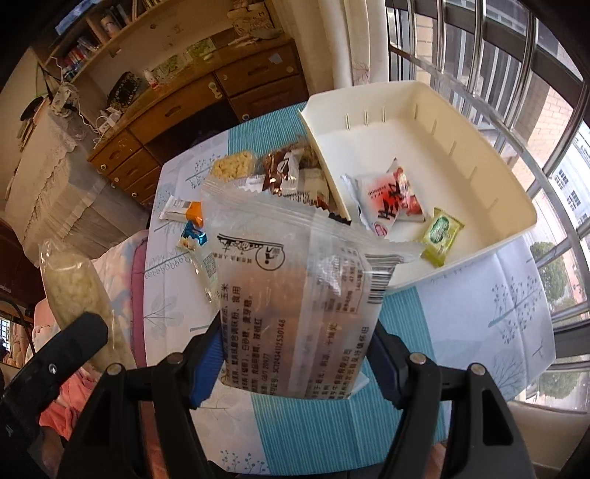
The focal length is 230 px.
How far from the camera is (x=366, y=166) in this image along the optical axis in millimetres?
327

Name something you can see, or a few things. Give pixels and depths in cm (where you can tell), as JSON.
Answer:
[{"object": "green packet", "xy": [441, 236], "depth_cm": 24.0}, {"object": "red packet", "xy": [391, 199], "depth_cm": 24.0}, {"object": "clear printed snack packet", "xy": [295, 295]}, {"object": "cream plastic bin", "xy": [490, 173]}]

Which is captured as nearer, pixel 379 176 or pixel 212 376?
pixel 212 376

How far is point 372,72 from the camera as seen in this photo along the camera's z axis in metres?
0.37

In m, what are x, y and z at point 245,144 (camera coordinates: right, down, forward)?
(-0.105, -0.228, 0.424)

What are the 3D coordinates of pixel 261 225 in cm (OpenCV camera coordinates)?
(-1.5, -1.2, 9.5)

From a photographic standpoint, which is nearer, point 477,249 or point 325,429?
point 325,429

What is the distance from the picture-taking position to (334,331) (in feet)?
0.31

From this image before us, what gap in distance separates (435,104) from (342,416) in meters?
0.49

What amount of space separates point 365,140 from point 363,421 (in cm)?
42.6

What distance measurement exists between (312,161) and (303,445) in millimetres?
395

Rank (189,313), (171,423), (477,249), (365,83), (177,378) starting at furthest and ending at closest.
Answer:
(365,83)
(189,313)
(477,249)
(177,378)
(171,423)

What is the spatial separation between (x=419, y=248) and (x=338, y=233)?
0.140 ft

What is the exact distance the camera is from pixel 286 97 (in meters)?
0.84

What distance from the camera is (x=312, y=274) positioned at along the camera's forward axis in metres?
0.09

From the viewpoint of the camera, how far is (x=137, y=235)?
1.963 ft

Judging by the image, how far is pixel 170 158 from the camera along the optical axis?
1.08 metres

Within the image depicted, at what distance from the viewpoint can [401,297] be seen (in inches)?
9.73
